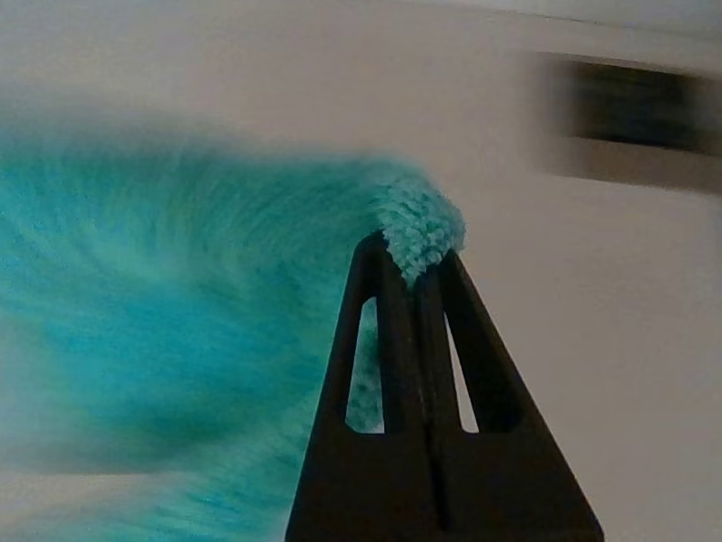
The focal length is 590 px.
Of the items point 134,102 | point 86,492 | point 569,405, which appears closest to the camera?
point 86,492

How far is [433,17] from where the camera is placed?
0.481m

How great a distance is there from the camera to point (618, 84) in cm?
45.6

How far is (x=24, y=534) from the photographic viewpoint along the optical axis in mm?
245

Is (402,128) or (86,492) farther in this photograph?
(402,128)

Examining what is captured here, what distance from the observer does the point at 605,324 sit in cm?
36.1

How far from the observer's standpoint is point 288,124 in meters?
0.419

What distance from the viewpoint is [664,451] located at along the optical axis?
319 mm

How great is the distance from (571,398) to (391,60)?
0.934ft

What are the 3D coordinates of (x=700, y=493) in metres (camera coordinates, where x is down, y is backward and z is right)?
(0.118, -0.306, 0.181)

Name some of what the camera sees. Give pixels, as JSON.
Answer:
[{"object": "cloth", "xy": [142, 312]}]

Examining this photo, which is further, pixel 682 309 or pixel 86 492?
pixel 682 309

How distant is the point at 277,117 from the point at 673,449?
1.078ft

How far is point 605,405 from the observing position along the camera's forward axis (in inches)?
13.09

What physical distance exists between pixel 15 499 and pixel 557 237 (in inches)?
13.36

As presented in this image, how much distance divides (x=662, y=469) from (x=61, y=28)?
0.497 metres

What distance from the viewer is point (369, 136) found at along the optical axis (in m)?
0.422

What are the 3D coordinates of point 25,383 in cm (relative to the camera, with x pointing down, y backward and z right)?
(5.4, -27.8, -16.1)
